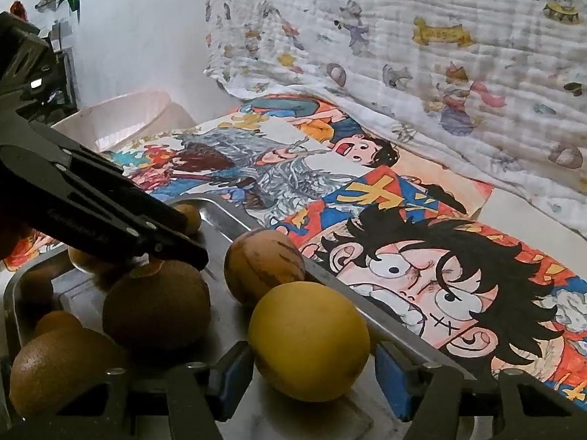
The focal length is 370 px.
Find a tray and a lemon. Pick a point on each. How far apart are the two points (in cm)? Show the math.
Tray: at (267, 420), depth ≈ 17.0 cm
Lemon: at (308, 338), depth ≈ 15.5 cm
Gap across the image ≈ 5.0 cm
Depth gap = 17.0 - 15.5 = 1.5 cm
Total distance = √(gap across the image² + depth gap²) = √(5.0² + 1.5²) = 5.2 cm
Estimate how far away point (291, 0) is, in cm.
45.4
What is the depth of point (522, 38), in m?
0.261
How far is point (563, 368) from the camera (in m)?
0.178
